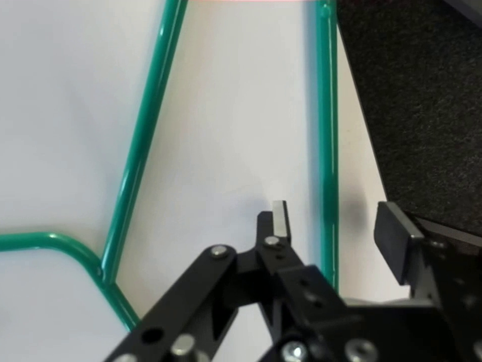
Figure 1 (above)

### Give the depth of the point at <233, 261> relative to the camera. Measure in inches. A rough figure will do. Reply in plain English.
It's roughly 5 inches from the lens.

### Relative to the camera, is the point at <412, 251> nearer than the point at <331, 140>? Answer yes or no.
yes

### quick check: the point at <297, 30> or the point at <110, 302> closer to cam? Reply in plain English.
The point at <297, 30>, I think.

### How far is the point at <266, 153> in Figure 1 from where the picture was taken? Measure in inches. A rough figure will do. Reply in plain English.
Its depth is about 7 inches.

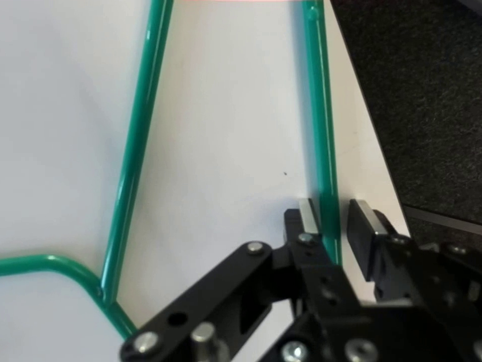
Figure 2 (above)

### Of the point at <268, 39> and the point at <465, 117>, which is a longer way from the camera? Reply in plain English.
The point at <465, 117>, it's more distant.

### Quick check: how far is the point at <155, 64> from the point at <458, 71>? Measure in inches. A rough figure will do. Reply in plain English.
I'd say 37 inches.

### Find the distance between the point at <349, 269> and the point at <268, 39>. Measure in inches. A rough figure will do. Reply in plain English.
They're about 5 inches apart.

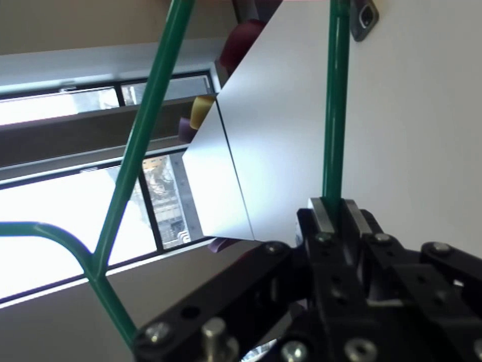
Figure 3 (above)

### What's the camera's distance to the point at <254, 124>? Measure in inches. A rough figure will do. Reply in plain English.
The depth is 54 inches.

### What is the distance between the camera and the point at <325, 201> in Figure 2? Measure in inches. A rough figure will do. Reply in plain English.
The point at <325, 201> in Figure 2 sits about 6 inches away.

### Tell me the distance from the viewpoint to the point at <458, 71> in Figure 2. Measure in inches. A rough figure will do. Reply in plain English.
It's roughly 33 inches from the lens.

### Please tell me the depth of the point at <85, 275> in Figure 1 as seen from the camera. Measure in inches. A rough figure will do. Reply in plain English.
The camera is 8 inches from the point at <85, 275> in Figure 1.

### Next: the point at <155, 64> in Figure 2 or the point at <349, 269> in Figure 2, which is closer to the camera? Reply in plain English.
That's the point at <155, 64> in Figure 2.

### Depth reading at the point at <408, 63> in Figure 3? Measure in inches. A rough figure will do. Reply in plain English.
24 inches or so.

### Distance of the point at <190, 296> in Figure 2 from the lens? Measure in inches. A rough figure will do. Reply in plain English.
It's 4 inches away.

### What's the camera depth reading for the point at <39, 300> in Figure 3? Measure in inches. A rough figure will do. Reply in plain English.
That's 117 inches.

